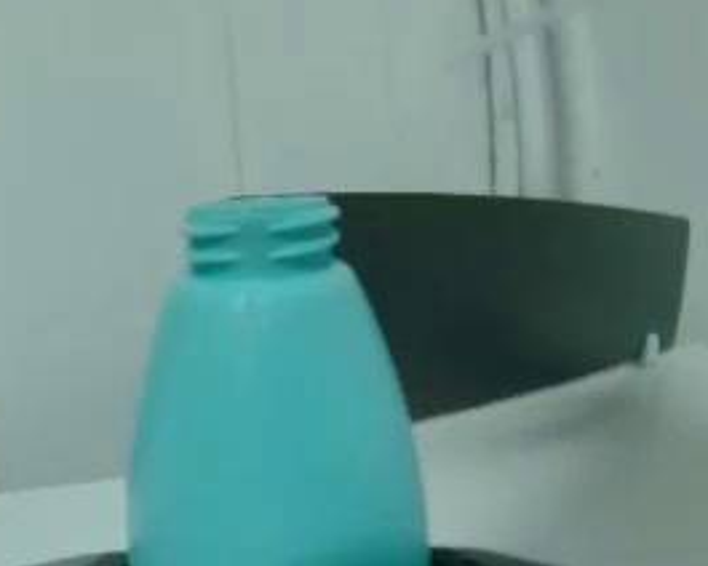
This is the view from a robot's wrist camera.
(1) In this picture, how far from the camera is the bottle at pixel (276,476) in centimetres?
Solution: 5.3 centimeters, roughly.
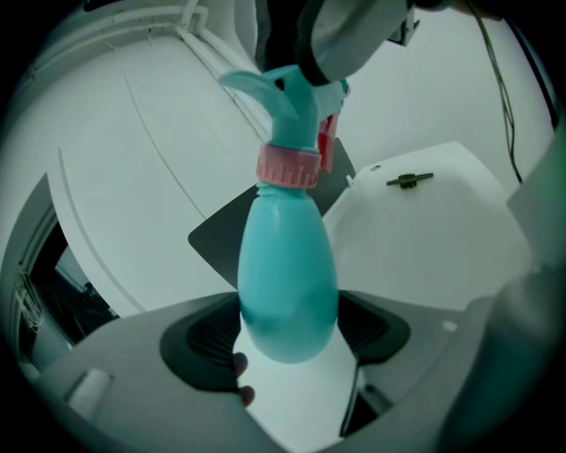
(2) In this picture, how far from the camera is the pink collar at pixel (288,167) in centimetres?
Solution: 5.5 centimeters, roughly.
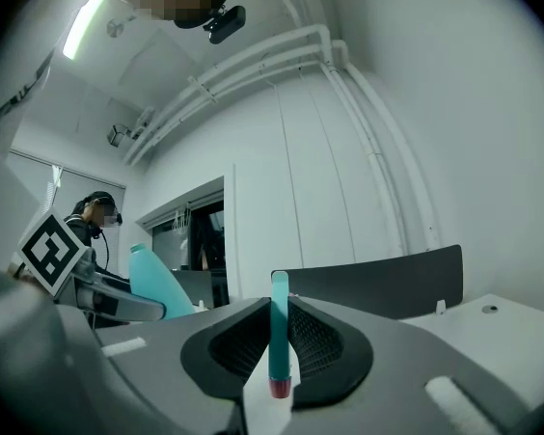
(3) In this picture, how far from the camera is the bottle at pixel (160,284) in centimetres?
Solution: 16.5 centimeters, roughly.
